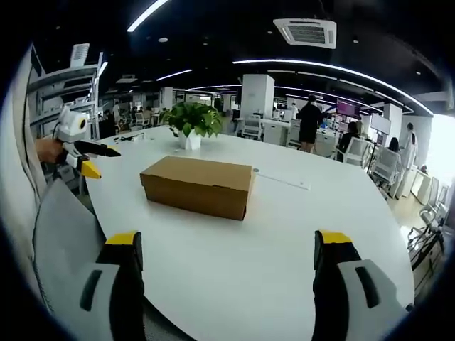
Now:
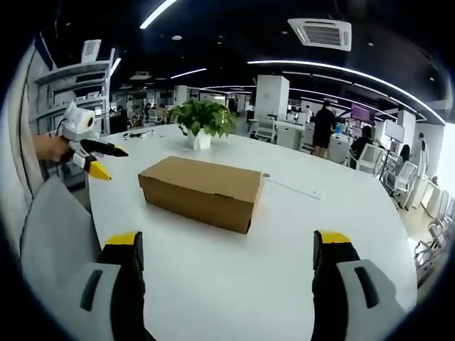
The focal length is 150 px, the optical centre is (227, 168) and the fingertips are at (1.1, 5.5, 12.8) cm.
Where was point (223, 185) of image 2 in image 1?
[220, 178]
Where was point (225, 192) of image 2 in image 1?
[223, 184]
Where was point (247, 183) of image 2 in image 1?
[241, 175]
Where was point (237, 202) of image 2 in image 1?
[233, 192]
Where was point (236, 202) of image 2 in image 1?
[232, 193]
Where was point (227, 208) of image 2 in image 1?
[223, 199]
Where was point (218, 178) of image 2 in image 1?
[215, 173]
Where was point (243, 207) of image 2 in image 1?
[238, 197]
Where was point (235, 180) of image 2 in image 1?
[230, 173]
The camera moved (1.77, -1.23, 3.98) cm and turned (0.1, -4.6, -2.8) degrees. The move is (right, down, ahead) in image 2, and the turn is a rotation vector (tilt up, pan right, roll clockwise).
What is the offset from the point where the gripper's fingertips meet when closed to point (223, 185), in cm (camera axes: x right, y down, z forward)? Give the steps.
Match in image 1: (220, 178)
Lens distortion: small
Without the rotation = (220, 178) rotated by (-0.1, 4.6, 2.8) degrees = (232, 178)
Shift in x = 232 - 223 = 9 px, too small to triangulate
Depth by eye ≈ 32.4 cm
Right of the camera ≈ -0.9 cm
Down from the camera ≈ 3.9 cm
Offset = (right, down, depth) - fingertips = (-0.9, 3.9, 32.4) - (1.1, 5.5, 12.8) = (-2.0, -1.6, 19.6) cm
Between the fingers? no
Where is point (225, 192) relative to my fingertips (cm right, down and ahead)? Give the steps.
Match in image 1: (223, 184)
Lens distortion: small
Without the rotation = (223, 184) rotated by (-0.1, 4.6, 2.8) degrees = (234, 184)
Shift in x = 234 - 225 = 9 px, too small to triangulate
Depth by eye ≈ 29.6 cm
Right of the camera ≈ -0.4 cm
Down from the camera ≈ 5.0 cm
Offset = (right, down, depth) - fingertips = (-0.4, 5.0, 29.6) - (1.1, 5.5, 12.8) = (-1.5, -0.5, 16.8) cm
Between the fingers? no
